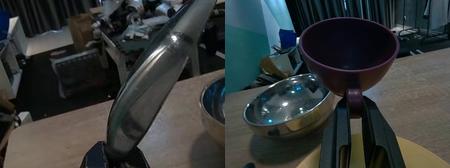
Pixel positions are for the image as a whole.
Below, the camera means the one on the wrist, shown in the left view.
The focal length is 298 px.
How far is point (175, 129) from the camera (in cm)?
41.2
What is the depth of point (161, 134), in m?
0.409
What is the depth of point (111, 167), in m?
0.085
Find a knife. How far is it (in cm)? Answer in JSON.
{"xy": [159, 68], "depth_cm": 7.8}
